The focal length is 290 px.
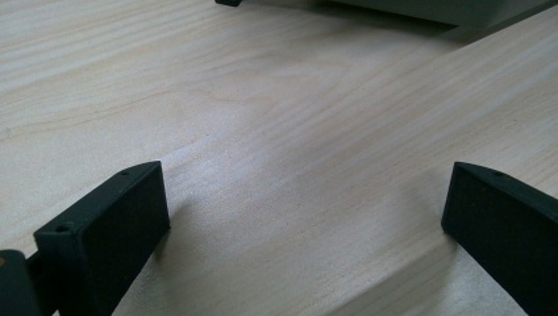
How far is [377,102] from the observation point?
3.57 inches

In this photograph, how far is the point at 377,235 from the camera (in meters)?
0.07

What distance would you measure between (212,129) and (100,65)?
0.162 ft

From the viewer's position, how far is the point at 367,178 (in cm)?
7.8

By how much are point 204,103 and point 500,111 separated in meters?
0.09

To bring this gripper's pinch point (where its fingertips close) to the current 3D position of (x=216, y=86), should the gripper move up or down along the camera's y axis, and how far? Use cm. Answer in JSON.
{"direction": "up", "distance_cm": 3.0}

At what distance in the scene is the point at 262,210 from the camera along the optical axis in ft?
0.24

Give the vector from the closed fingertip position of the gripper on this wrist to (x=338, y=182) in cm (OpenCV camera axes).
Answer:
(0.6, 0.0, -3.4)

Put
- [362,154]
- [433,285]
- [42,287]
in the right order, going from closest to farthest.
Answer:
[42,287] < [433,285] < [362,154]

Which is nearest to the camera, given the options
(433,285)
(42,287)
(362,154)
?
(42,287)

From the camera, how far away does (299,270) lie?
6.6cm

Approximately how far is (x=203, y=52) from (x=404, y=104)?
0.231 ft

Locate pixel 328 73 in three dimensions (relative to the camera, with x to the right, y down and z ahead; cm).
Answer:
(1.7, -2.8, 9.6)

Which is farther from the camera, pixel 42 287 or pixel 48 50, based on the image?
pixel 48 50

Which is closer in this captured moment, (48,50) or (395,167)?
(395,167)

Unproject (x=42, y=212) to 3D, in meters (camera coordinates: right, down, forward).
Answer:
(-0.063, 0.015, 0.075)

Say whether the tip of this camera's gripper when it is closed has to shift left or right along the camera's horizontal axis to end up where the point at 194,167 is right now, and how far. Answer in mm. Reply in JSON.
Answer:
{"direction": "left", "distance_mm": 34}

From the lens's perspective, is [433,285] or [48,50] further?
[48,50]

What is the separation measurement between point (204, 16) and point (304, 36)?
0.04 m

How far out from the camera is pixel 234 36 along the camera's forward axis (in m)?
0.10

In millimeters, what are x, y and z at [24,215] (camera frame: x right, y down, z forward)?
(-67, 15, 75)

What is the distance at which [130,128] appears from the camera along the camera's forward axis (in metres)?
0.09

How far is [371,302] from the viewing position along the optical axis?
0.06 m

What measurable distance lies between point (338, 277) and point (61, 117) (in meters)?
0.09

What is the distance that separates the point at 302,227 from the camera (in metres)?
0.07

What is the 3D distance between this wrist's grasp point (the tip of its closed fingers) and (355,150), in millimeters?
34
